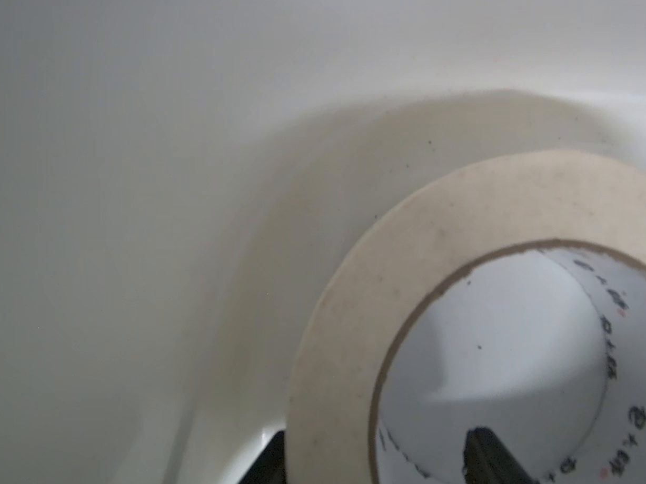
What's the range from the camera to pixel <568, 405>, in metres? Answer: Looks like 0.102 metres.
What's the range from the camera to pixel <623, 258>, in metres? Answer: Around 0.066 metres.
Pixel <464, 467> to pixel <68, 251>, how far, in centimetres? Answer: It comes to 13.7 centimetres.
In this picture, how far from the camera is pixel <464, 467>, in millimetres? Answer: Estimated at 105 millimetres.
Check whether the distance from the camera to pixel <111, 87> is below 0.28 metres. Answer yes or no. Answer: yes
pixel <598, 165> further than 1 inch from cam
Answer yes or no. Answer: yes
